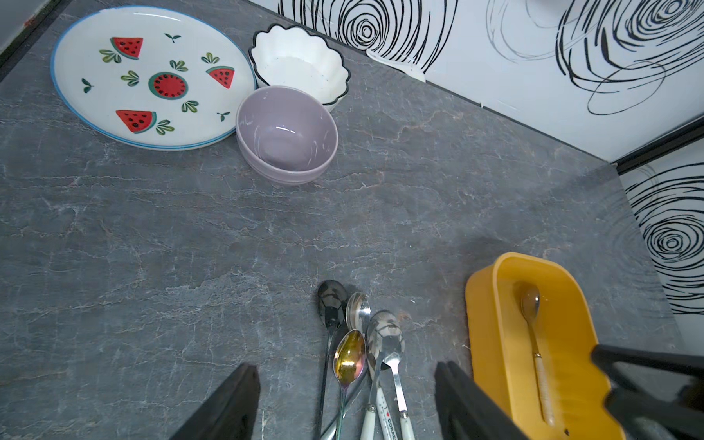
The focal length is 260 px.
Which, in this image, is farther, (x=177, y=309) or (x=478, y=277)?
(x=478, y=277)

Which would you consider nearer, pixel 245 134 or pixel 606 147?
pixel 245 134

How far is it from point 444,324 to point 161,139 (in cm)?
40.5

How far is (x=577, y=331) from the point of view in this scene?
37.5 cm

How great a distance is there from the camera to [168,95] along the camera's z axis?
31.9cm

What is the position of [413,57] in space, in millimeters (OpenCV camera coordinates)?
(123, -309, 542)

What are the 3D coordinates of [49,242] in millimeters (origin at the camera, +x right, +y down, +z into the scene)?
(-278, 19, 233)

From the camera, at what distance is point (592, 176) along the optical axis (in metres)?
0.641

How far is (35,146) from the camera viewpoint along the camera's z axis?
0.256 metres

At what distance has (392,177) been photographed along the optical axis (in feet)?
1.351

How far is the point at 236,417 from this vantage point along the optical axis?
0.075 m

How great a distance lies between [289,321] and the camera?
0.282 meters

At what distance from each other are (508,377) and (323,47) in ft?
1.555

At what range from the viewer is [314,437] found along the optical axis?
0.826ft

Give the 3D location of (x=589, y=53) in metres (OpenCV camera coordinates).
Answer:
(0.455, -0.298, 0.520)

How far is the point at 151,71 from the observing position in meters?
0.322

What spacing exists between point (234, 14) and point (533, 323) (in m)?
0.645

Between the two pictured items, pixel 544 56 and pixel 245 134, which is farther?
pixel 544 56

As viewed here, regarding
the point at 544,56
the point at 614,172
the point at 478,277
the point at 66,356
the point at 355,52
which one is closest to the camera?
the point at 66,356

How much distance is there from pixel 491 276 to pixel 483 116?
0.373 meters

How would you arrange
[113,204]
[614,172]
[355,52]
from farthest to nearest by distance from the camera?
[614,172] → [355,52] → [113,204]

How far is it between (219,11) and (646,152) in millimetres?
1002

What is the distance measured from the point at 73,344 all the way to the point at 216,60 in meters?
0.342
